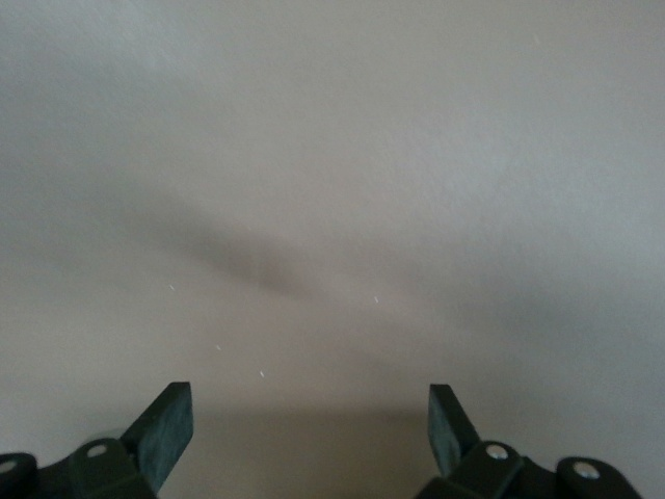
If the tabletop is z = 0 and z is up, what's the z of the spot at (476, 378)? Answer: Its height is 0.0 centimeters.
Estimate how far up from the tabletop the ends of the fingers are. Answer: The tips are 11.1 centimeters up.
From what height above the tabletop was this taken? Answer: The camera is at 25.4 centimeters.
